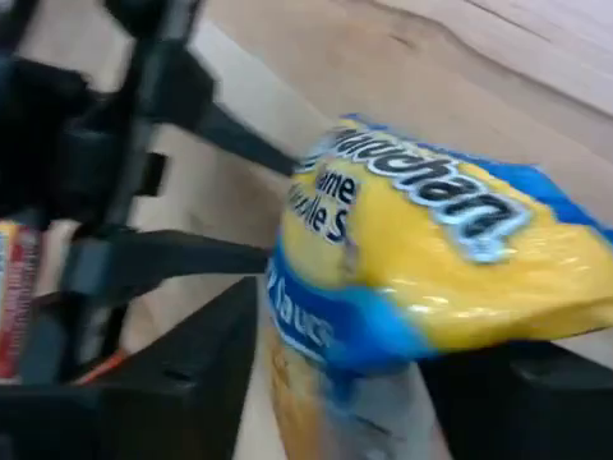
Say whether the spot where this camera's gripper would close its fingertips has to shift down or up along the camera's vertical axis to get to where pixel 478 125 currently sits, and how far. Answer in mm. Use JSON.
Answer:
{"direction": "up", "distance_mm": 57}

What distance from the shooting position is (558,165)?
14.0 centimetres

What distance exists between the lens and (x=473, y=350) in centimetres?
7.2

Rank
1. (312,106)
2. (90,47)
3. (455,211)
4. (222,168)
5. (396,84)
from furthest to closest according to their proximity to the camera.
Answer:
1. (90,47)
2. (222,168)
3. (312,106)
4. (396,84)
5. (455,211)

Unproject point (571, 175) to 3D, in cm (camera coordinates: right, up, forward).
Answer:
(8.8, 1.8, 13.7)

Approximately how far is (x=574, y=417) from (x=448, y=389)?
0.110 ft

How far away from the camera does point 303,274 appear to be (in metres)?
0.110

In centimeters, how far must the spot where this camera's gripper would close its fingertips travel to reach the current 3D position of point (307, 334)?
1.3

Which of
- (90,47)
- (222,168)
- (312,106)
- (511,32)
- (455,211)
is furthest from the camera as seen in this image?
(90,47)

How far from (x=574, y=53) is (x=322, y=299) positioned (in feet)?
0.405

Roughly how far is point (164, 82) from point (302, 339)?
0.105m

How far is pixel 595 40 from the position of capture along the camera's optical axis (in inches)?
5.46

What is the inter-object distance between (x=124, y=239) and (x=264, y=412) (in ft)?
0.334

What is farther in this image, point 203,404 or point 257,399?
point 257,399

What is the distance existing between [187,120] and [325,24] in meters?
0.093

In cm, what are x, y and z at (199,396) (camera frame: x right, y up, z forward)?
(-1.6, -2.5, 6.2)

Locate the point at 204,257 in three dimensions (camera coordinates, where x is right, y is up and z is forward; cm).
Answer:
(-4.0, -1.1, 16.6)

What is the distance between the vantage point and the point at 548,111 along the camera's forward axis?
0.144m

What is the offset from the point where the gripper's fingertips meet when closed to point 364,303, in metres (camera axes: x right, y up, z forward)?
(0.003, 0.002, -0.021)

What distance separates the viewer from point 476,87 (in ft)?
0.521

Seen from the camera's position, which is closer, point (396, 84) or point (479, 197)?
point (479, 197)

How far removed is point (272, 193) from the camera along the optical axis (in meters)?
0.208

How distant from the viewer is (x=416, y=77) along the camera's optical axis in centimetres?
17.4

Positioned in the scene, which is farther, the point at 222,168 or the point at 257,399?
the point at 222,168

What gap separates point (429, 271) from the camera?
0.273 ft

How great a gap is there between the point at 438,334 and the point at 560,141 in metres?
0.100

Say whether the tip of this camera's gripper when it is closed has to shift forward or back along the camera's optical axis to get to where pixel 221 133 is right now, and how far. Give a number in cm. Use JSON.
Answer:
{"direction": "forward", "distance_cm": 5.4}
